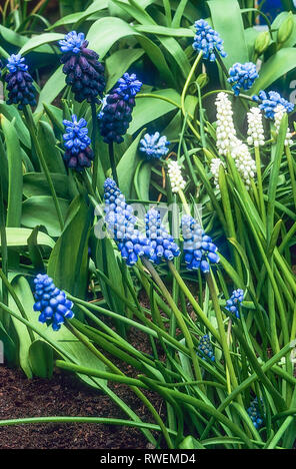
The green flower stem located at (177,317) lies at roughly 0.55 m from the camera.
